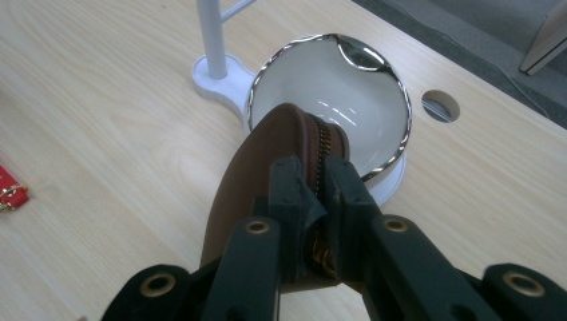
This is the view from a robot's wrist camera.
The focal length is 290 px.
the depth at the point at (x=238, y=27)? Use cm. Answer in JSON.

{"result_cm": 38.2}

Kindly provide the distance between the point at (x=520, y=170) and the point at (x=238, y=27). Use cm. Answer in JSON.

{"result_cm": 38.8}

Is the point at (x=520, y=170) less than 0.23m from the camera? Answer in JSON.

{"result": false}

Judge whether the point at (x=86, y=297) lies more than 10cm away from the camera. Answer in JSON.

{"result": true}

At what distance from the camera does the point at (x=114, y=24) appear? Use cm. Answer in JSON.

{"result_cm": 35.9}

